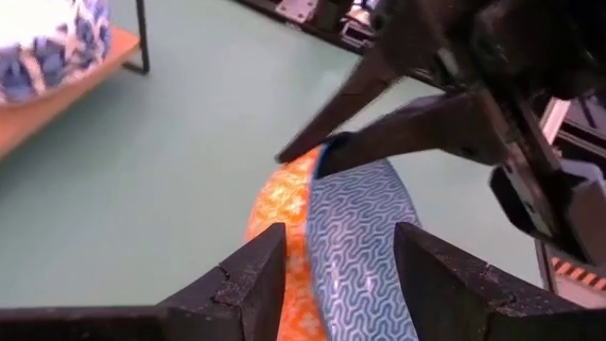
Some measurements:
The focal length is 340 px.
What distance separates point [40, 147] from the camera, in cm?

around 33.3 centimeters

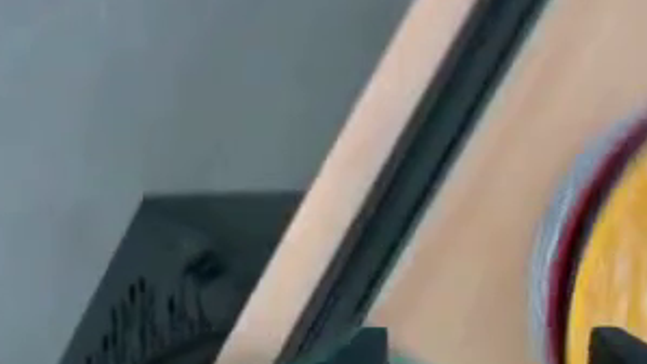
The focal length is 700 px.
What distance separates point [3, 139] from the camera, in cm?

around 117.4 centimeters

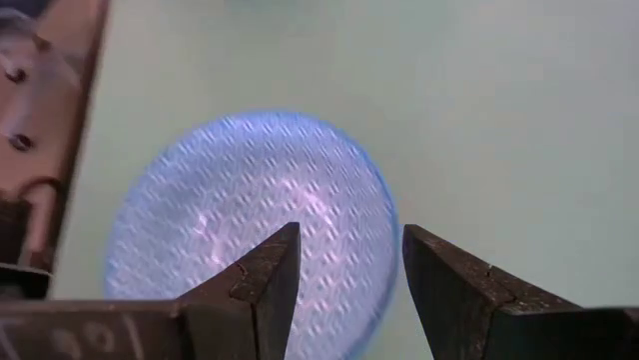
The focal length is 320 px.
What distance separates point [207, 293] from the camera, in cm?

around 6.3 centimeters

